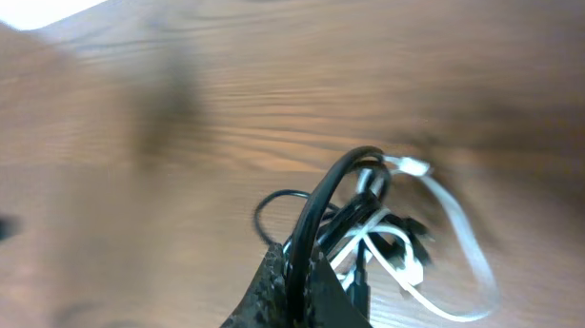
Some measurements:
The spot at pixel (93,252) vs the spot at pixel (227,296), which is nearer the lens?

The spot at pixel (227,296)

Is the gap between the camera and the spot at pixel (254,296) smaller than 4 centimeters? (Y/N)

N

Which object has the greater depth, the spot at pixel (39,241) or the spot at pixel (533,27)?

The spot at pixel (39,241)

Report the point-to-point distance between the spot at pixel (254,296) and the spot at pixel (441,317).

20.9 centimeters

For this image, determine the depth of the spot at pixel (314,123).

31.6 centimeters

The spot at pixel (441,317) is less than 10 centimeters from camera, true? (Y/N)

N

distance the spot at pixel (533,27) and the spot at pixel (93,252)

54.5 centimeters

